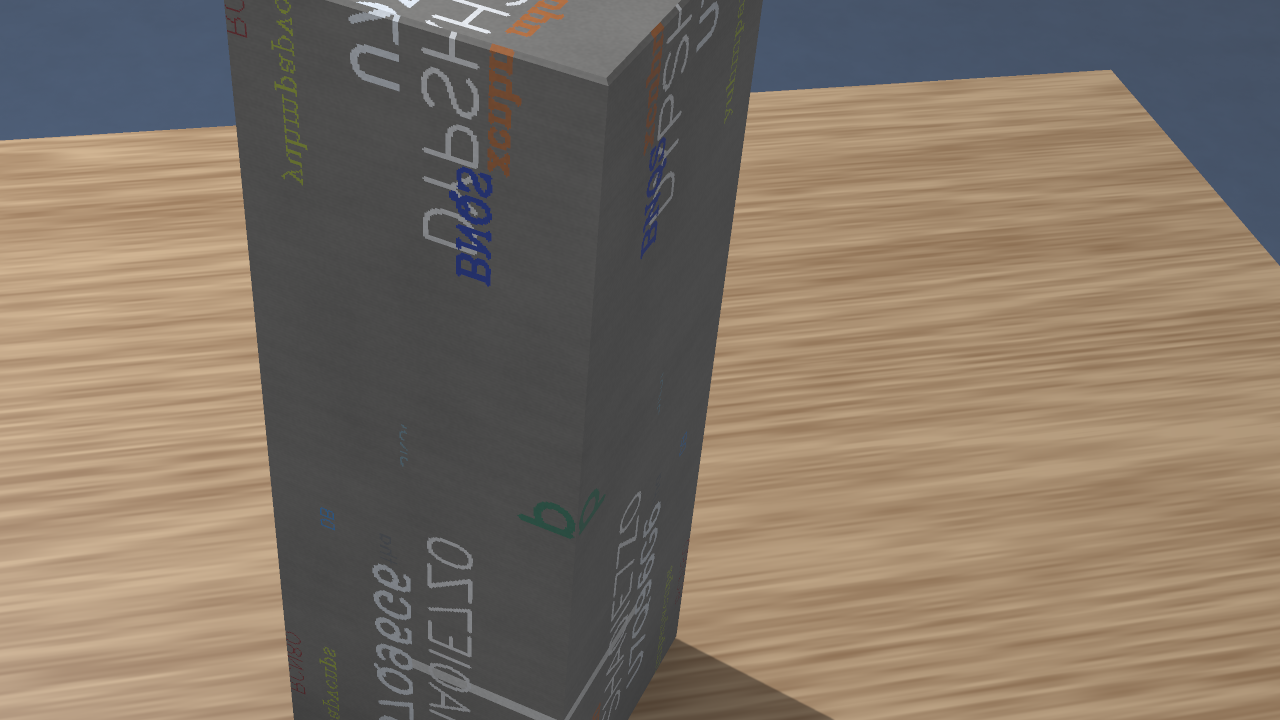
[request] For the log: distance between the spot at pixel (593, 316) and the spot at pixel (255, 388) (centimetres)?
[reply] 24.2 cm
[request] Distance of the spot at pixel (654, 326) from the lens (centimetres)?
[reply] 32.1 cm
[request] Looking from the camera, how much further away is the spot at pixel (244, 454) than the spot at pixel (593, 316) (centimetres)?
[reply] 19.4 cm
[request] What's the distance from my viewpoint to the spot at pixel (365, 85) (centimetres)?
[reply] 27.4 cm
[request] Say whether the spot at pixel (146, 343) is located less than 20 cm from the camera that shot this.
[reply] No
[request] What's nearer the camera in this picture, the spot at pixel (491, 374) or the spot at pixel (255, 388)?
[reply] The spot at pixel (491, 374)
